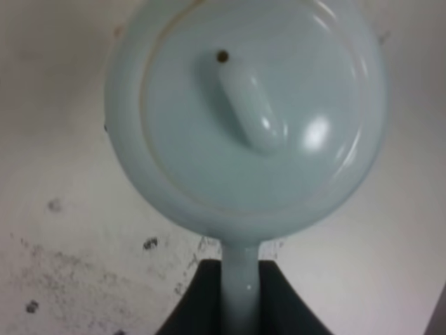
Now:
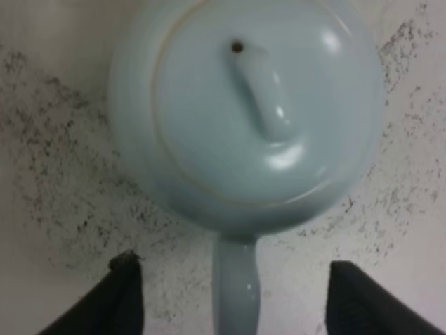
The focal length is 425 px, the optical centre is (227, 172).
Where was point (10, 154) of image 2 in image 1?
[46, 300]
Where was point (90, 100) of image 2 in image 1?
[81, 260]
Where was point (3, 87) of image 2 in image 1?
[34, 267]
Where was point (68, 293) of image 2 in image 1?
out of view
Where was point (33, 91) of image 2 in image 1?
[50, 264]
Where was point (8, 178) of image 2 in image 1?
[48, 313]
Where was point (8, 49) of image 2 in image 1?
[32, 247]
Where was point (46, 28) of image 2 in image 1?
[49, 231]
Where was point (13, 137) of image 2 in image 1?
[45, 291]
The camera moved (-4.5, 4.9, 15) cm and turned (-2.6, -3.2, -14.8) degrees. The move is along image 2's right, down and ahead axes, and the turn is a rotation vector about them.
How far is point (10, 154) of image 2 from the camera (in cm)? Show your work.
In image 1: (46, 300)
Lens distortion: small
Without the rotation = (46, 300) rotated by (2.6, 3.2, 14.8) degrees = (52, 231)
Parallax in y = 231 - 154 = 77 px
Pixels from centre = 231 - 172 = 59 px
Depth = (focal length * move down - pixels from centre * move ahead) / parallax = (425 * 4.9 - 59 * 15) / 77 = (2082.5 - 885) / 77 = 1197.5 / 77 = 15.6 cm
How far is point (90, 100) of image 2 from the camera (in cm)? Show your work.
In image 1: (81, 260)
Lens distortion: small
Without the rotation = (81, 260) rotated by (2.6, 3.2, 14.8) degrees = (93, 203)
Parallax in y = 203 - 100 = 103 px
Pixels from centre = 203 - 172 = 31 px
Depth = (focal length * move down - pixels from centre * move ahead) / parallax = (425 * 4.9 - 31 * 15) / 103 = (2082.5 - 465) / 103 = 1617.5 / 103 = 15.7 cm
